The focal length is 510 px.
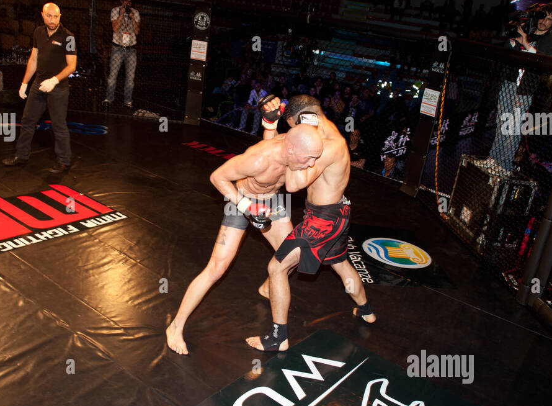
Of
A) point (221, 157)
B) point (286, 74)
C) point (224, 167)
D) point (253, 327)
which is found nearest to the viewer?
point (224, 167)

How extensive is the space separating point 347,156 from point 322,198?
327mm

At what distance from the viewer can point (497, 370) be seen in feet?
11.5

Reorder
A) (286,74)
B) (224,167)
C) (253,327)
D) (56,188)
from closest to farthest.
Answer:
(224,167) < (253,327) < (56,188) < (286,74)

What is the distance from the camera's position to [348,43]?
13289mm

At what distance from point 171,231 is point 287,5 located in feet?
46.4

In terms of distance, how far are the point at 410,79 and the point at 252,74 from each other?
346 centimetres

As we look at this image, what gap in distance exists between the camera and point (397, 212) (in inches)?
241

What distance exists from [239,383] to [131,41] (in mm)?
6636

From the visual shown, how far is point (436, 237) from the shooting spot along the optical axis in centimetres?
562

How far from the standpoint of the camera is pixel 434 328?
3.89m

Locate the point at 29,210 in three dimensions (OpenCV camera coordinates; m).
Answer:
(-2.33, 0.07, 4.70)

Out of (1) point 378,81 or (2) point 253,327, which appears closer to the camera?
(2) point 253,327

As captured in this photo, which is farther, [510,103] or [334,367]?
[510,103]

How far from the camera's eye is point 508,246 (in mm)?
5480

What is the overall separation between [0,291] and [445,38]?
5463 millimetres

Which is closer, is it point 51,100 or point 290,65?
point 51,100

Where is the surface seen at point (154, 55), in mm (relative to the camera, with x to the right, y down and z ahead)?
(-2440, -2930, 10231)

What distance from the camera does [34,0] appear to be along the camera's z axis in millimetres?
10424

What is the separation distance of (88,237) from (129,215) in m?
0.61

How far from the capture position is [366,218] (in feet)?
19.0

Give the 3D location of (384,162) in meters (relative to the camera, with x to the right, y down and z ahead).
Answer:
(1.56, -0.57, 7.41)

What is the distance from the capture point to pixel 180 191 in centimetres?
570
